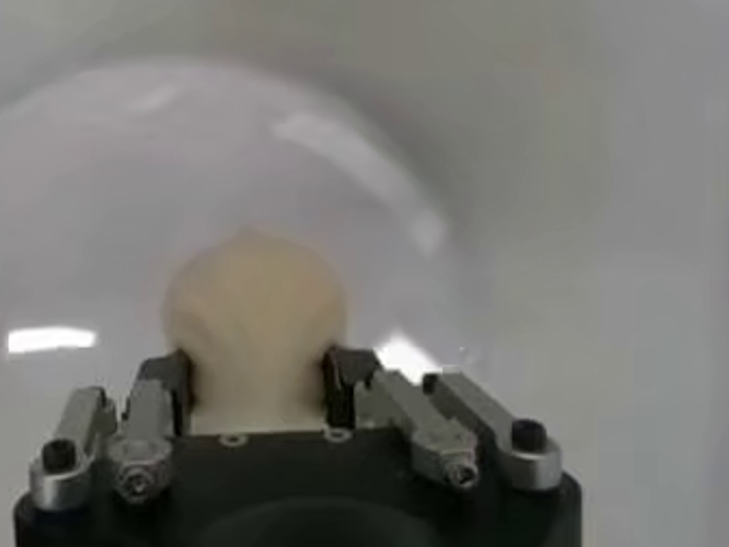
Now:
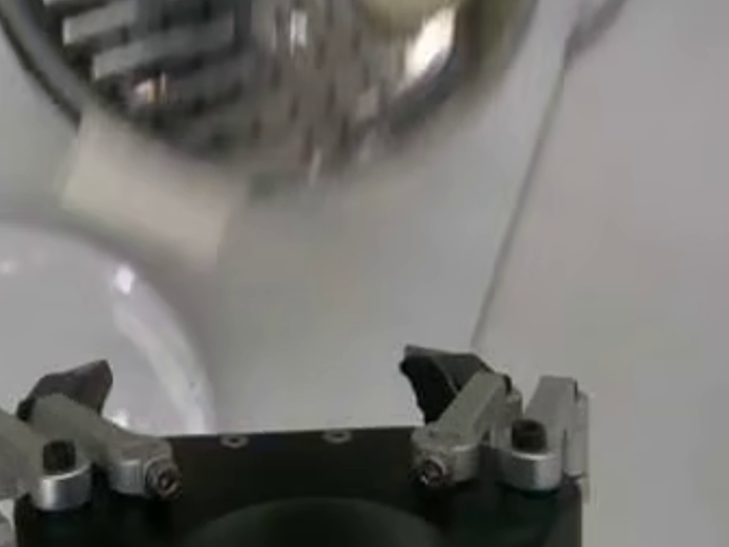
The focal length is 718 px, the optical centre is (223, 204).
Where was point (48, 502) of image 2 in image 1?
on the gripper
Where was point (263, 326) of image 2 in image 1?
[482, 113]
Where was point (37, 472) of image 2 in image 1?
on the gripper
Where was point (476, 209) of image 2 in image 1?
out of view
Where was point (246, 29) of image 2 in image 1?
out of view
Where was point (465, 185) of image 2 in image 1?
out of view
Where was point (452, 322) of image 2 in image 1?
[727, 41]
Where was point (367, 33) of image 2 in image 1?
out of view
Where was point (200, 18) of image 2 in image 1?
out of view
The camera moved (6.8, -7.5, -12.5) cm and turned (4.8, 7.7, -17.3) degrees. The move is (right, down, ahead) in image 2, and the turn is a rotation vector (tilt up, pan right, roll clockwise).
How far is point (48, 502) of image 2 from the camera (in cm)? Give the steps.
Match in image 1: it moves with the camera, so can't triangulate
Depth by eye ~ 14.1 cm
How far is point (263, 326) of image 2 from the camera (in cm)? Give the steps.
Match in image 1: (482, 113)
Lens distortion: small
Corrected for the turn = (482, 113) rotated by (-4.8, -7.7, 17.3) degrees = (384, 239)
Disparity in x = 384 - 263 = 121 px
Pixels from centre = 384 - 223 = 161 px
Depth = (focal length * move right - pixels from centre * move ahead) / disparity = (718 * 6.8 - 161 * (-12.5)) / 121 = (4882.4 - (-2012.5)) / 121 = 6894.9 / 121 = 57.0 cm
